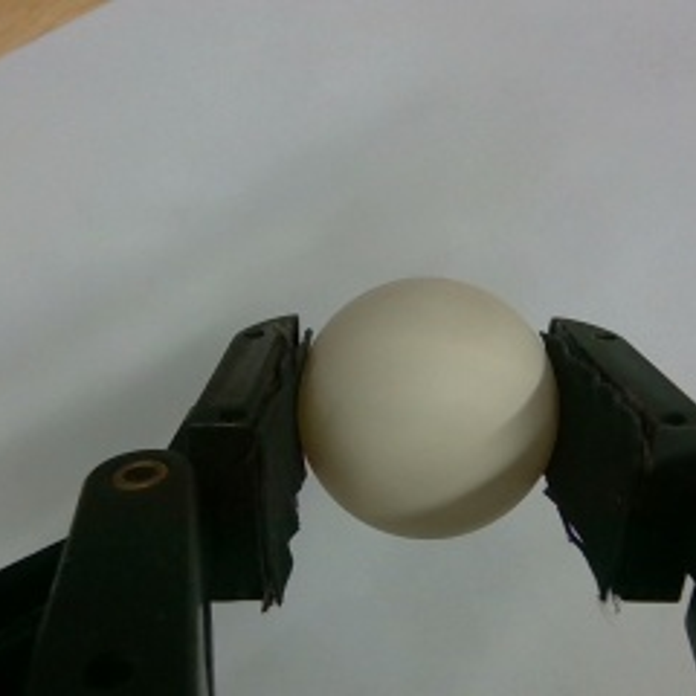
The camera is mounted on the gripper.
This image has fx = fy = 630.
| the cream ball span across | 1.5 inches |
